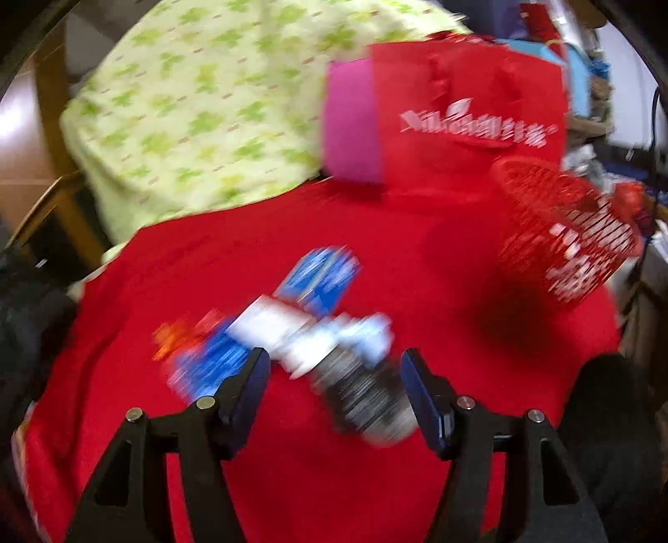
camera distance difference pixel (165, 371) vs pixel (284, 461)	4.5 inches.
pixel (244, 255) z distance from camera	19.4 inches.
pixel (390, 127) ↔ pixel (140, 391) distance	23.8 inches.
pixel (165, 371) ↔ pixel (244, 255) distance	10.8 inches.
